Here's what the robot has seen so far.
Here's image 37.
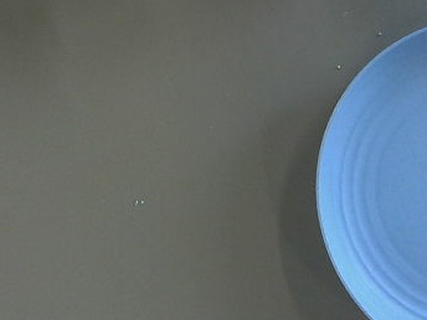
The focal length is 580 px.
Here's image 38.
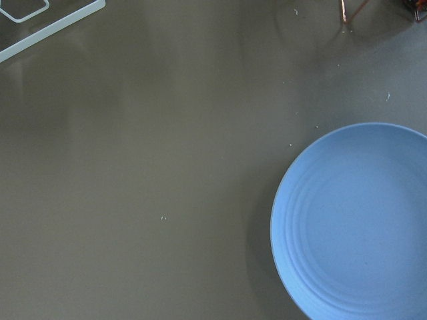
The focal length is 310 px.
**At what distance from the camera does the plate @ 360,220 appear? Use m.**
approx. 0.350 m

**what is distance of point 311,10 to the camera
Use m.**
approx. 0.369 m

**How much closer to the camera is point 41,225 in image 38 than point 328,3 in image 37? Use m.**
0.055 m

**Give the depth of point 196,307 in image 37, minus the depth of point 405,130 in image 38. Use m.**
0.054 m

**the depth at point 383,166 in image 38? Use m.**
approx. 0.354 m

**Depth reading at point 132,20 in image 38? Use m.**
approx. 0.364 m

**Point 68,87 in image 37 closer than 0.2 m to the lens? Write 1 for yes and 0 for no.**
0

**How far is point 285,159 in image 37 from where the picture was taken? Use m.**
approx. 0.394 m

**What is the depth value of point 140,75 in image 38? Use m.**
approx. 0.359 m

